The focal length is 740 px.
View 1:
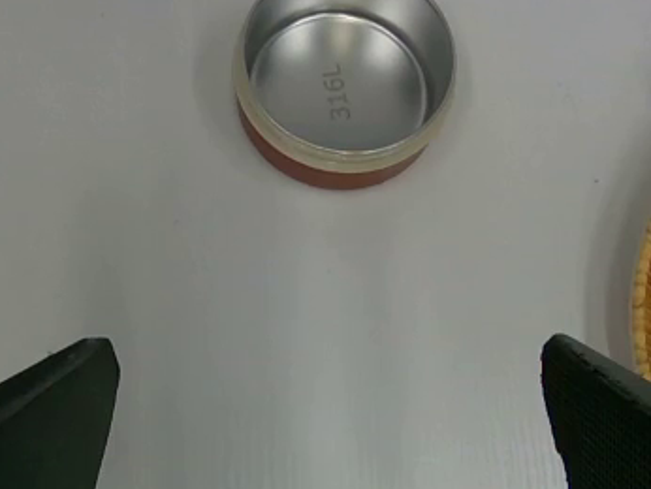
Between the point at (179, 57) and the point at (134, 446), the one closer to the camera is the point at (134, 446).
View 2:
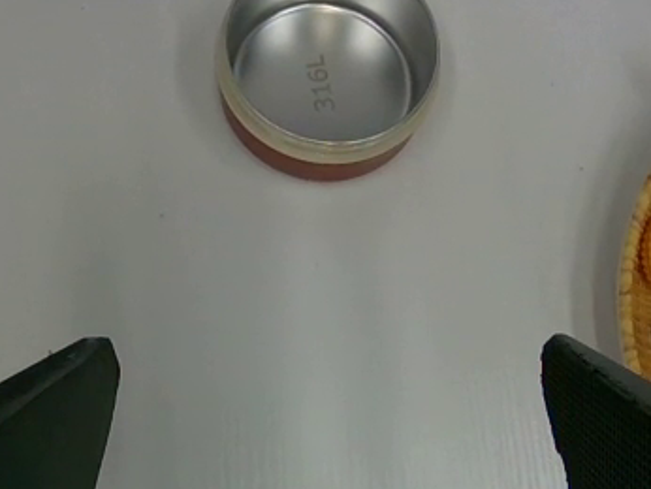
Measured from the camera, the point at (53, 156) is 38.8 centimetres away.
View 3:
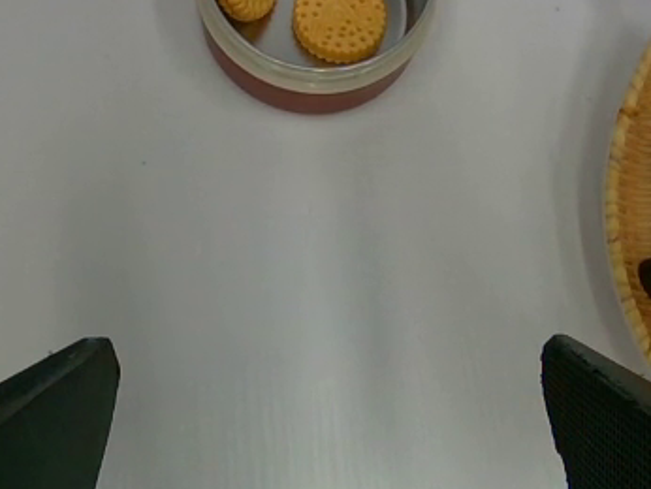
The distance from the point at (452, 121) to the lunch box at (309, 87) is 8.7 centimetres.
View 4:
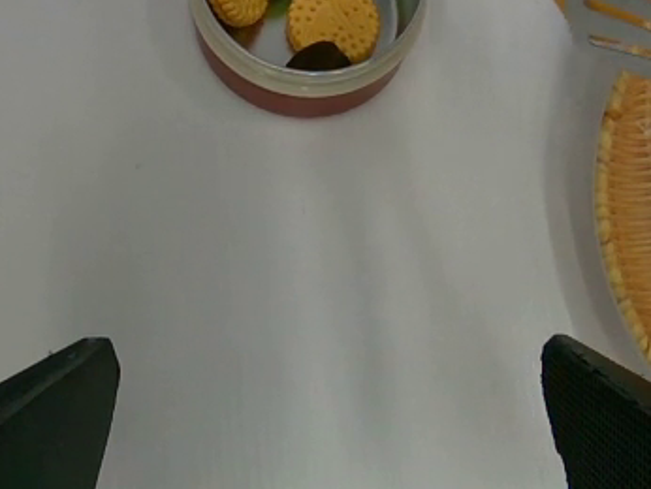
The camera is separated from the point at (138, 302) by 36.2 centimetres.
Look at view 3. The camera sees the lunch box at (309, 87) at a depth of 34.5 centimetres.
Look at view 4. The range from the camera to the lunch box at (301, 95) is 35.7 centimetres.
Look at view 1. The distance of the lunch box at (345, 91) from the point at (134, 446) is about 21.8 centimetres.
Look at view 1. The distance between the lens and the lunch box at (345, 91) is 40.8 centimetres.
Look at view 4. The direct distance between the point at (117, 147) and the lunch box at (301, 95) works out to 10.0 centimetres.
